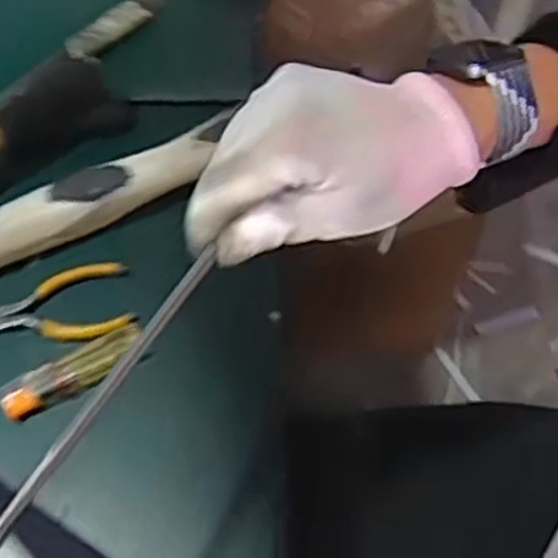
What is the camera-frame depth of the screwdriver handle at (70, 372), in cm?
46.9
